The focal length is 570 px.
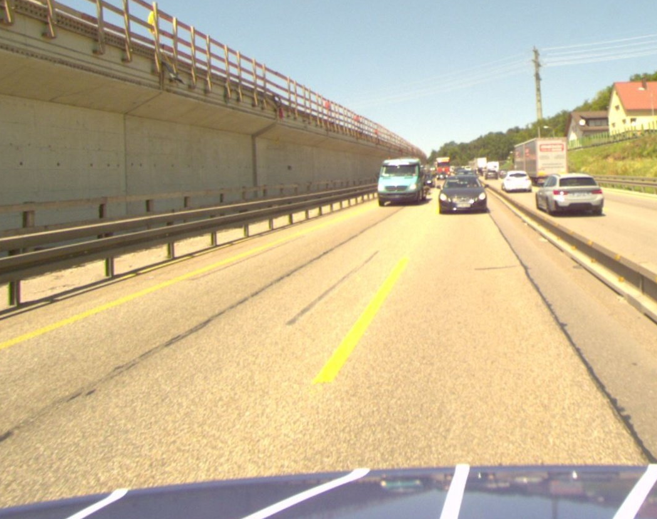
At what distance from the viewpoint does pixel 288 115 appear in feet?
93.5

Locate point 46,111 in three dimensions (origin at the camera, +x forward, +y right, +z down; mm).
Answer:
(14872, -6285, -3545)

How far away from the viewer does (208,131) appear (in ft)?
74.7

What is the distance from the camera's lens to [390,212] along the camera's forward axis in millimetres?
23533

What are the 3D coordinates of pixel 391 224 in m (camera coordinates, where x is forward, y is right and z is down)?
(18.72, 2.18, -1.17)

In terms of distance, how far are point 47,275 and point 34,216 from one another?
12.8ft

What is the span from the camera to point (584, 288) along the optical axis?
7.62 metres

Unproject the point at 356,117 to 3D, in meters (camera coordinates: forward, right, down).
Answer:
(43.99, 2.41, -11.02)

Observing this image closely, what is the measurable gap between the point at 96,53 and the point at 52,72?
58.9 inches

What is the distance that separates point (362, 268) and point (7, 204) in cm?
805

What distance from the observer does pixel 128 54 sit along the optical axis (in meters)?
15.4

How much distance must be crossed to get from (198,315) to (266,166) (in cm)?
2116

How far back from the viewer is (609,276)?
6.93 m

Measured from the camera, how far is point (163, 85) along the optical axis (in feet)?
57.1

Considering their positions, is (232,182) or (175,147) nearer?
(175,147)

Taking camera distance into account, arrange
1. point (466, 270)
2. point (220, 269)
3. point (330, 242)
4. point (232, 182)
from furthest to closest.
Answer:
1. point (232, 182)
2. point (330, 242)
3. point (220, 269)
4. point (466, 270)

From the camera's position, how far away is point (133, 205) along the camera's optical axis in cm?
1831

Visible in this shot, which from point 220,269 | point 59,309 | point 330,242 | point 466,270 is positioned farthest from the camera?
point 330,242

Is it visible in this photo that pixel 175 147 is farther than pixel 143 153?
Yes

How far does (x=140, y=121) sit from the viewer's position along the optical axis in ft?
60.6

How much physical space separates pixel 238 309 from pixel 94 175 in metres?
10.2

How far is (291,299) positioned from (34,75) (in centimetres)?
846

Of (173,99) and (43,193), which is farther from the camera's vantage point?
(173,99)
